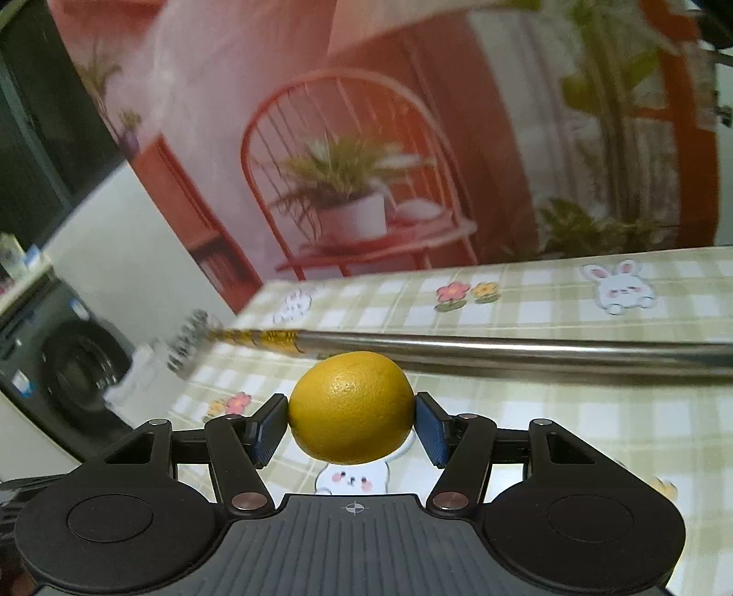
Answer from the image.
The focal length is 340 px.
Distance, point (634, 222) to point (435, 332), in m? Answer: roughly 0.430 m
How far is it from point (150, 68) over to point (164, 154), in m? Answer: roughly 0.223 m
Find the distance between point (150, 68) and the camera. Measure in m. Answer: roughly 0.492 m
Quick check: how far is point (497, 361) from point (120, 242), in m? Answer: roughly 1.452 m
